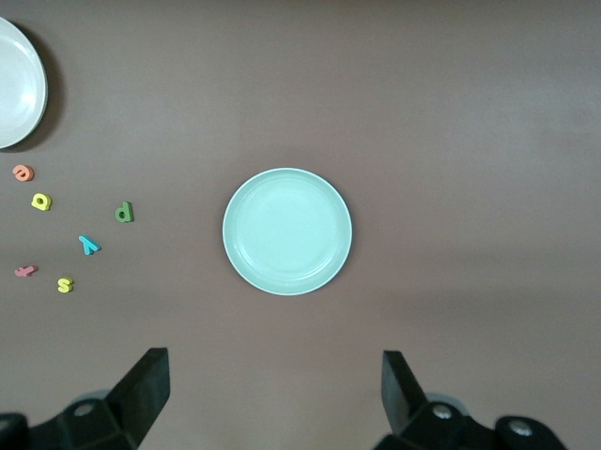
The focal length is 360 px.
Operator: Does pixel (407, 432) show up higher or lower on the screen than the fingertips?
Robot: Lower.
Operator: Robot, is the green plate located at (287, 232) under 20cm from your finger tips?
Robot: No.
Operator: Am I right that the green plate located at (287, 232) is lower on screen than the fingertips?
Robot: No.
